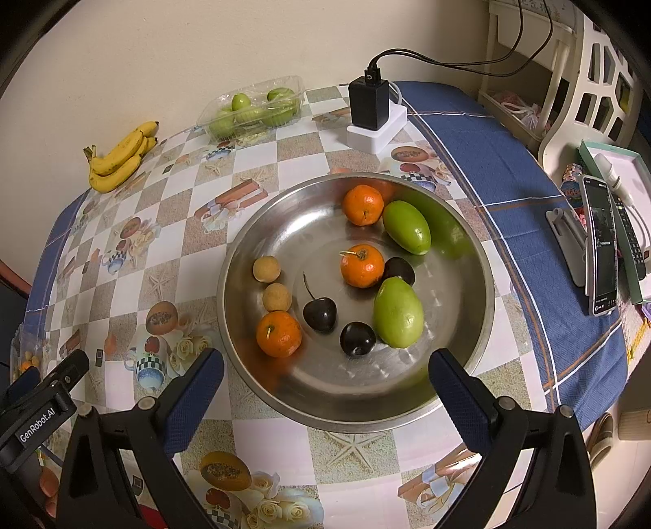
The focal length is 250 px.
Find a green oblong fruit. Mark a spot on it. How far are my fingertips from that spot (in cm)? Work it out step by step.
Where the fingertips would meet: at (326, 348), depth ≈ 12.9 cm
Green oblong fruit: at (405, 223), depth ≈ 20.8 cm
Ahead = object depth - fingertip depth = 20.8 - 12.9 = 7.9 cm
Right of the fingertips ≈ 7.1 cm
Down from the fingertips ≈ -8.7 cm
Total distance = √(ahead² + right² + down²) = √(7.9² + 7.1² + (-8.7)²) = 13.7 cm
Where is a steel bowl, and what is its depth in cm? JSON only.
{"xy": [322, 388], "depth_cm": 18.5}
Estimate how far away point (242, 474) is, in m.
0.157
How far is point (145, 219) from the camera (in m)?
0.311
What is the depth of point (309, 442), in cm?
16.7
